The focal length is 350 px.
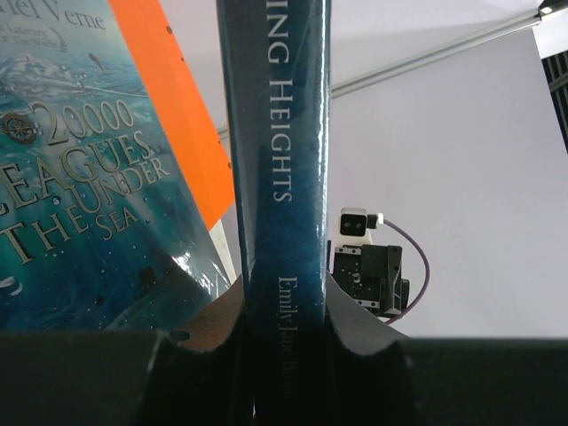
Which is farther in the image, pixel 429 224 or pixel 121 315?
pixel 429 224

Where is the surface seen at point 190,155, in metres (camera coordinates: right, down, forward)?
(-0.102, -0.061, 0.360)

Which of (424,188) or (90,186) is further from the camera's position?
(424,188)

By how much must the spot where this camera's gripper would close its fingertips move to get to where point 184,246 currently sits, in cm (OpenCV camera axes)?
(-6.3, 0.1, 6.6)

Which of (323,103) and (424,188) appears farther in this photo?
(424,188)

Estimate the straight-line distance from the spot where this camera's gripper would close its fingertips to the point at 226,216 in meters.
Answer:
0.966

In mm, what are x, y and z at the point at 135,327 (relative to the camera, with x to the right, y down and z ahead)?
(-73, 54, 163)

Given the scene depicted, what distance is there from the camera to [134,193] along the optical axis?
18.5 cm

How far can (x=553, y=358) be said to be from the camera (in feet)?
0.107

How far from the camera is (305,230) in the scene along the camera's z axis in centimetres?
7.5

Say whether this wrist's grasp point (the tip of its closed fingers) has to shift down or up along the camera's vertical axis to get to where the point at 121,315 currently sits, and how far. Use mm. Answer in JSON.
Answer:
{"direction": "down", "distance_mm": 27}

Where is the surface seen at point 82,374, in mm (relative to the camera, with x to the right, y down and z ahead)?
(-19, 15, 32)

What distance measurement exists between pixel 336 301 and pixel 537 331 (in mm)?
1062

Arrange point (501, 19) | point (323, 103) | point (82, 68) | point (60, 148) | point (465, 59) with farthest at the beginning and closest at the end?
point (465, 59) > point (501, 19) > point (82, 68) > point (60, 148) > point (323, 103)

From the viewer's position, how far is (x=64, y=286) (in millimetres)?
136

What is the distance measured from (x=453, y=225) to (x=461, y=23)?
1.605ft

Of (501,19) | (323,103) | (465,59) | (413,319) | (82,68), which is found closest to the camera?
(323,103)

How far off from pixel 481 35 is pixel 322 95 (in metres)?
0.968

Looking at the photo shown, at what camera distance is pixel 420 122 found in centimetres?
91.8

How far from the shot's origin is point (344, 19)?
746 mm

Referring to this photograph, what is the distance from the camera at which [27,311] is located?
0.398 ft

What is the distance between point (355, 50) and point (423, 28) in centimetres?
15.8

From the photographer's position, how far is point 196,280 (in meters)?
0.217

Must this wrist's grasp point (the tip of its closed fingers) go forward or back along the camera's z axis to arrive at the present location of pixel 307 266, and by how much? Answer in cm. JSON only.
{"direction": "back", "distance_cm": 7.2}

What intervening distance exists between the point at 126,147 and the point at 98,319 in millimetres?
91

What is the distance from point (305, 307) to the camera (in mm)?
81

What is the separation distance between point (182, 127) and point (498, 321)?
95.1 centimetres
